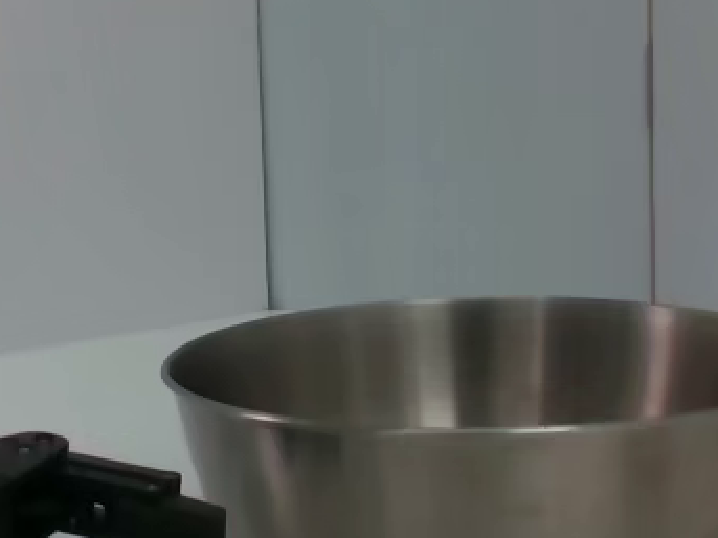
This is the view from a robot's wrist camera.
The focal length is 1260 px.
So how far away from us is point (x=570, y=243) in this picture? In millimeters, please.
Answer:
About 831 mm
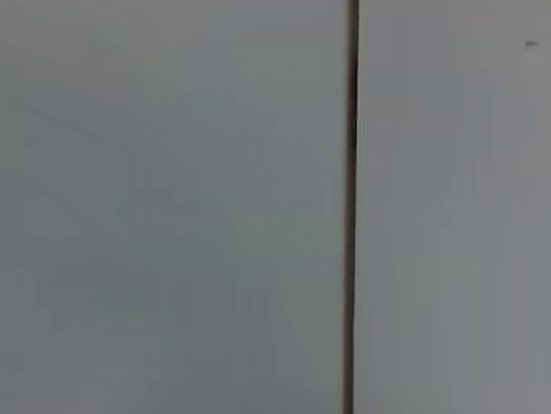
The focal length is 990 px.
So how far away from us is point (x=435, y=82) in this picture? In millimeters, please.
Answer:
About 433 mm
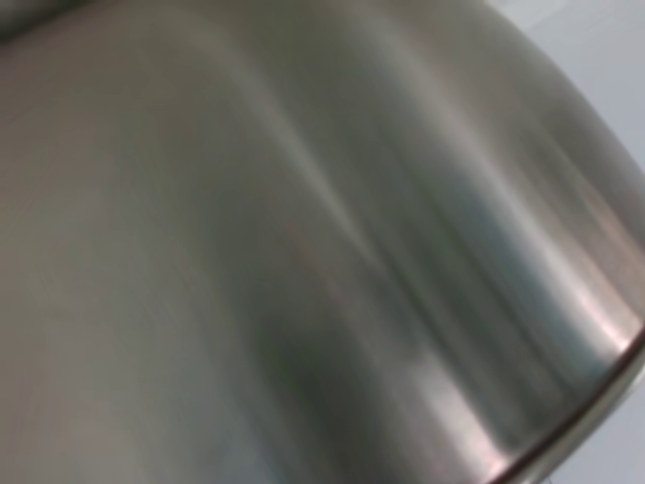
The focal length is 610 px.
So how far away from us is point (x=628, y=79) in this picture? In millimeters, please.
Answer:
About 652 mm
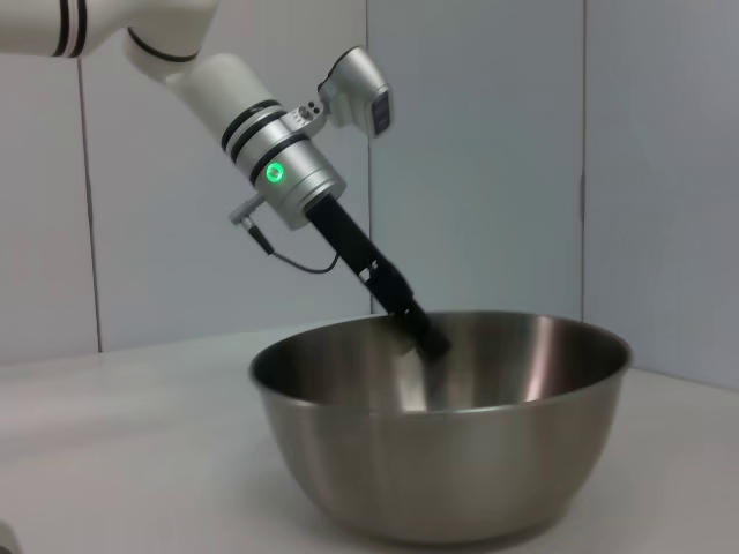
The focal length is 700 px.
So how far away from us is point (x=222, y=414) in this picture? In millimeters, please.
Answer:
About 609 mm
